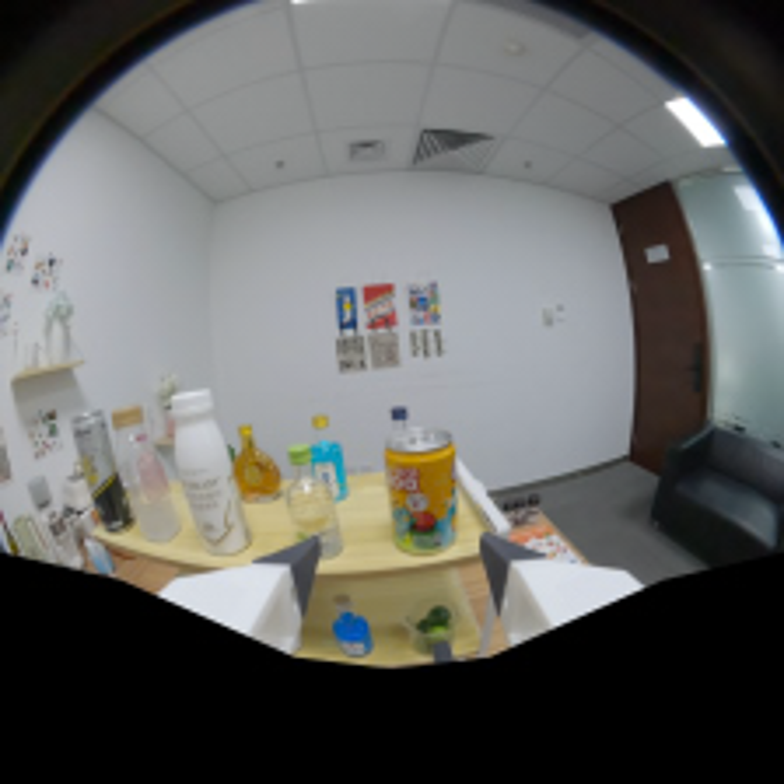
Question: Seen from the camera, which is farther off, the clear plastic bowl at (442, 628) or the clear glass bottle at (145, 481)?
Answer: the clear plastic bowl

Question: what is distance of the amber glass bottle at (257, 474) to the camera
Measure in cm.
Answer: approx. 32.8 cm

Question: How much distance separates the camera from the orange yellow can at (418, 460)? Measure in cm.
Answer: approx. 21.0 cm

